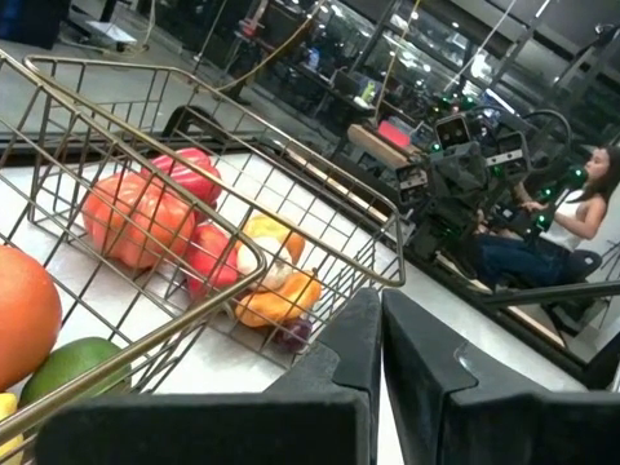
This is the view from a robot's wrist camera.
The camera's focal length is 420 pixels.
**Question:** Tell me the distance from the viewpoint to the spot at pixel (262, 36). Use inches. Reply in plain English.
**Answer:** The z-distance from the camera to the spot at pixel (262, 36) is 172.8 inches.

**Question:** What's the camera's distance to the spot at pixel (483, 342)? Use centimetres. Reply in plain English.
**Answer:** Looking through the camera, the spot at pixel (483, 342) is about 60.4 centimetres away.

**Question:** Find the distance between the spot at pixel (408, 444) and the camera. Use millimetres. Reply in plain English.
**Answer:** Relative to the camera, the spot at pixel (408, 444) sits at a depth of 76 millimetres.

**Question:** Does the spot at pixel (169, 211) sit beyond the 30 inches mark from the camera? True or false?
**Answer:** false

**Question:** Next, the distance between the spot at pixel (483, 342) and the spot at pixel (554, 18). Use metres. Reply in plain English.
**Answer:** A string stretched from the spot at pixel (483, 342) to the spot at pixel (554, 18) would measure 4.597 metres.

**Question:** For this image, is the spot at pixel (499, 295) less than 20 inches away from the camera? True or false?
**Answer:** false

